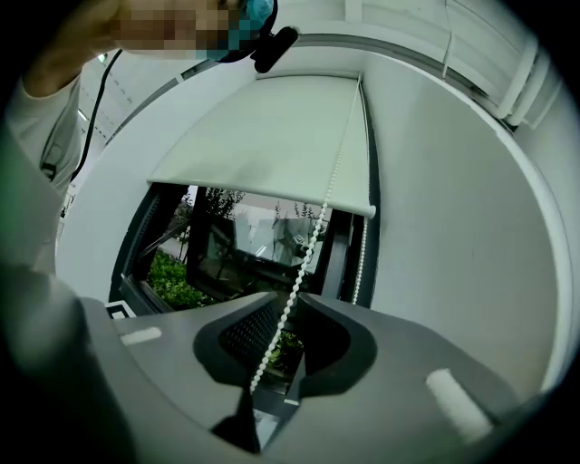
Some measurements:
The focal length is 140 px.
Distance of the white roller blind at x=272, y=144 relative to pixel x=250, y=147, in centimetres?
3.6 centimetres
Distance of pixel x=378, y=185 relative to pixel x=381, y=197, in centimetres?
3.2 centimetres
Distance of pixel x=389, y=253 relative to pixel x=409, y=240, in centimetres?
5.0 centimetres
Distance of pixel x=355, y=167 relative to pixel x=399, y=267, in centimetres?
14.4 centimetres
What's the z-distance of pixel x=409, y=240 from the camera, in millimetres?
138 millimetres
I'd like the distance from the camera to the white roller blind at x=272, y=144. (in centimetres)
19.4 centimetres
